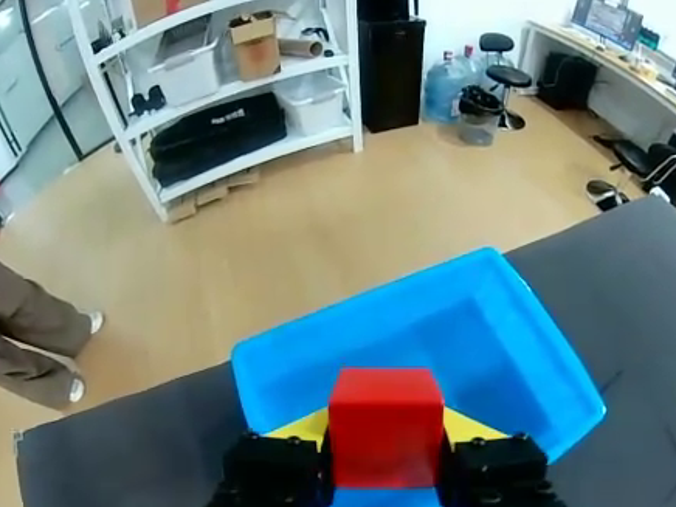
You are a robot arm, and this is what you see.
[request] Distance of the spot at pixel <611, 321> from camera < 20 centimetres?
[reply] No.
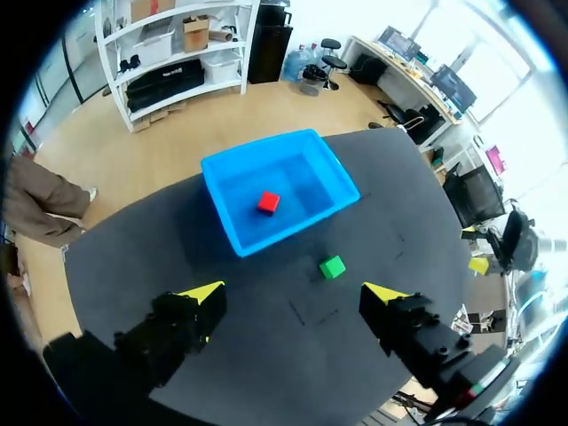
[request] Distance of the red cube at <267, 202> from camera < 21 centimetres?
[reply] No.
